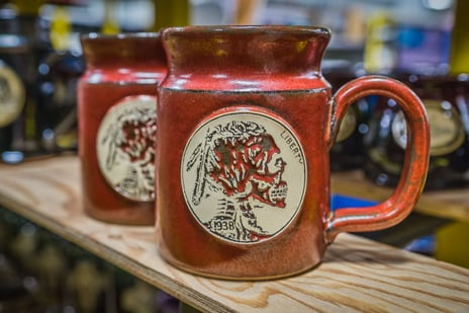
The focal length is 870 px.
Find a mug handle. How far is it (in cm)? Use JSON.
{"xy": [410, 160], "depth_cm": 42.1}
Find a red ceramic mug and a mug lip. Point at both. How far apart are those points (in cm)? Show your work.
Red ceramic mug: at (261, 152), depth: about 40.6 cm
Mug lip: at (248, 28), depth: about 40.1 cm
Offset in the image plane: about 5.7 cm
Depth offset = 40.6 - 40.1 = 0.5 cm
Straight-line distance = sqrt(offset in the image plane^2 + depth offset^2) = sqrt(5.7^2 + 0.5^2) = 5.7 cm
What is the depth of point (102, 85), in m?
0.493
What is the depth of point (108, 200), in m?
0.504
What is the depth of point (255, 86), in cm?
40.8
